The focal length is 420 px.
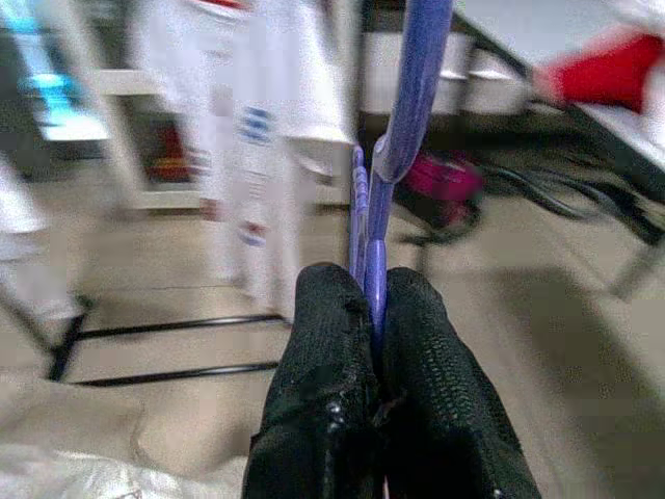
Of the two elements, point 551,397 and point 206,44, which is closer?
point 206,44

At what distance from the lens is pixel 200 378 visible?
0.88 m

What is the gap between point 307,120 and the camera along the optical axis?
0.52 m

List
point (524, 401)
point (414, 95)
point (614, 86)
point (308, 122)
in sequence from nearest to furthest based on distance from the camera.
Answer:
point (414, 95) → point (614, 86) → point (308, 122) → point (524, 401)

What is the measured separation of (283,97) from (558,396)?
0.80m

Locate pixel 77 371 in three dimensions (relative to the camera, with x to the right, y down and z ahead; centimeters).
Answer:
(-53.5, 26.6, 88.5)

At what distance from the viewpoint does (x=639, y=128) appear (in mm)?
308

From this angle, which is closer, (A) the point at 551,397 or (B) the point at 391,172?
(B) the point at 391,172

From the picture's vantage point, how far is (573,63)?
1.103ft

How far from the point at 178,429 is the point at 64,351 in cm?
31.8

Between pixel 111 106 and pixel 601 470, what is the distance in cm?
131.5

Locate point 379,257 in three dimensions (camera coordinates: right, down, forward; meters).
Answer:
(0.010, 0.003, 0.087)

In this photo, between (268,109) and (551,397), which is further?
(551,397)

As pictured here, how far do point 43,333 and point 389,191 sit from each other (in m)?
1.02

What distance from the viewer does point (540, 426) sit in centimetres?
83.3

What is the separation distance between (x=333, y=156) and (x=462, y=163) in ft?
2.34

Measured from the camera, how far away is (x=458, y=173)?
3.810ft

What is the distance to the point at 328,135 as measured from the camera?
0.52m

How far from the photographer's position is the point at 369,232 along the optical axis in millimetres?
88

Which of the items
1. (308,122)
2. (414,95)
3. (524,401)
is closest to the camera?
(414,95)

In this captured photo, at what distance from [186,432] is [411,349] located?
86.8cm

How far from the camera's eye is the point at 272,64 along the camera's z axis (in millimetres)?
515

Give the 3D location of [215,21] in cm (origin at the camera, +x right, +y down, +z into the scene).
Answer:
(-15.2, -29.2, 55.0)
